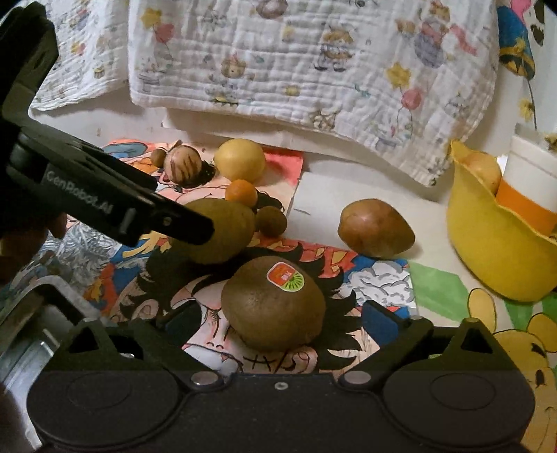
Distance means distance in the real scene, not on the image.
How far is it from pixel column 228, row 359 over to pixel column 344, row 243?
0.153 m

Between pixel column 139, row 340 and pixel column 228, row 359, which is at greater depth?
Pixel column 228, row 359

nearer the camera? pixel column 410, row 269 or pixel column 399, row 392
Pixel column 399, row 392

